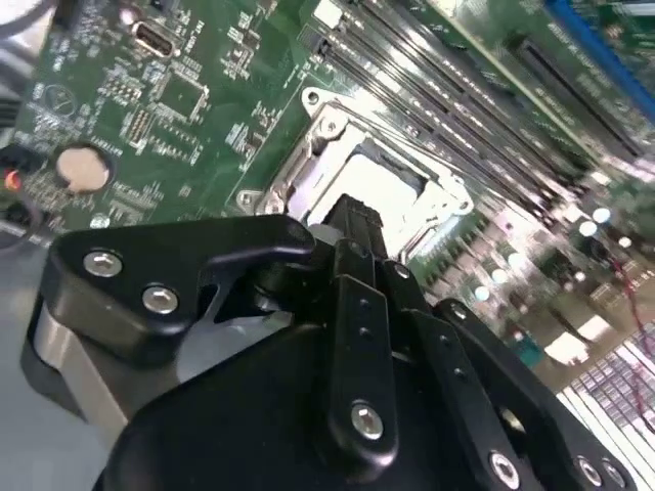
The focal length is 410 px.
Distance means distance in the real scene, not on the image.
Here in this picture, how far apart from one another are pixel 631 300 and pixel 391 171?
0.163m

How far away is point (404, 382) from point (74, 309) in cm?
6.6

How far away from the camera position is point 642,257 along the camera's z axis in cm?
22.9

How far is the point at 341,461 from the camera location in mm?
60

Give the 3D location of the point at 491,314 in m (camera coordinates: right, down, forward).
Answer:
(0.104, 0.045, 0.252)

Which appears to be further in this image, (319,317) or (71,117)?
(71,117)

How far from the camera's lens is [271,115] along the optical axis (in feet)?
0.579

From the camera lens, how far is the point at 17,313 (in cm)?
15.3

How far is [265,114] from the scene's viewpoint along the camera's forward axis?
0.578 ft

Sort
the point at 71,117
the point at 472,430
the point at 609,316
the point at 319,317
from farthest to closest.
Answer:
the point at 609,316, the point at 71,117, the point at 319,317, the point at 472,430

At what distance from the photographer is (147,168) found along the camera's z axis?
18.2 centimetres

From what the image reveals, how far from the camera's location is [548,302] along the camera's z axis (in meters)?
0.251

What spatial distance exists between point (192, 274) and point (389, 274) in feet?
0.213

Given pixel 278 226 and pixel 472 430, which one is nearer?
pixel 472 430

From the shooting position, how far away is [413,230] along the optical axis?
0.209 metres

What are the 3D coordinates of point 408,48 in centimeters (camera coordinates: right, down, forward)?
(3.4, -8.0, 16.7)

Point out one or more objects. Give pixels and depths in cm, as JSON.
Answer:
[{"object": "cpu", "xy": [381, 184], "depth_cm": 19.1}]

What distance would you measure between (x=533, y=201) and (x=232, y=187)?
0.502 ft
